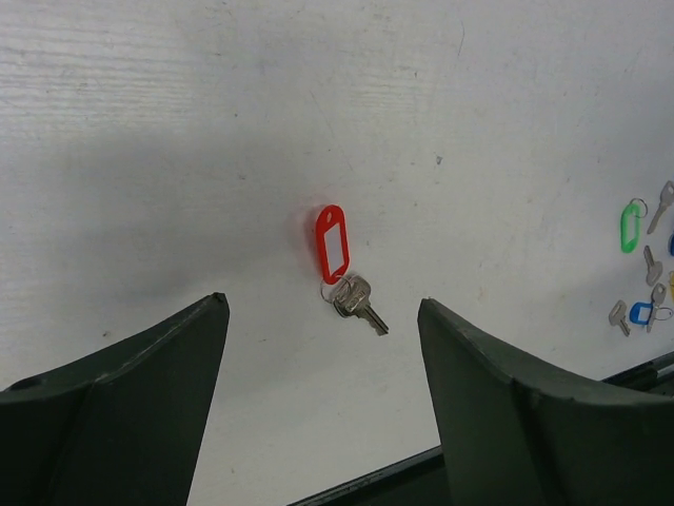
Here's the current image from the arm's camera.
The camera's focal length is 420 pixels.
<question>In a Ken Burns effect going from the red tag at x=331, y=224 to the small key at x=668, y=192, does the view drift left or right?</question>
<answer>Right</answer>
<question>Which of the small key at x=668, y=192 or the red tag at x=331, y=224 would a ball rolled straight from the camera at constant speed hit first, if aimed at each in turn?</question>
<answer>The red tag</answer>
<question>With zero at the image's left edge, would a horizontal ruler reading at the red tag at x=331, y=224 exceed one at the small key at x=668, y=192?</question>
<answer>No</answer>
